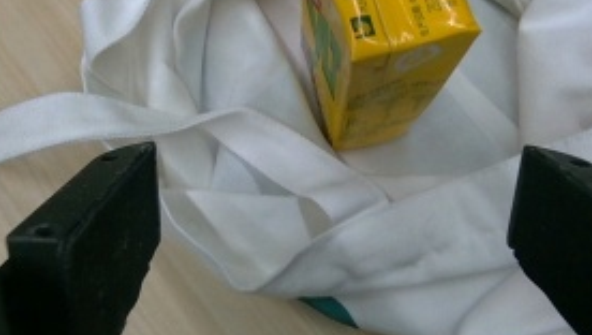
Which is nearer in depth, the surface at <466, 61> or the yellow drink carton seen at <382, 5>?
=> the yellow drink carton seen at <382, 5>
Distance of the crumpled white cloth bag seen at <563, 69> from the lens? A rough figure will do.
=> 213 millimetres
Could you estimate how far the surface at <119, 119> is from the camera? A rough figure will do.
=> 180 millimetres
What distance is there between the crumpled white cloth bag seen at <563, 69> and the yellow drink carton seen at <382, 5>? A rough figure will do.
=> 125 millimetres
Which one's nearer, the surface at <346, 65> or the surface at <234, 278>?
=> the surface at <346, 65>
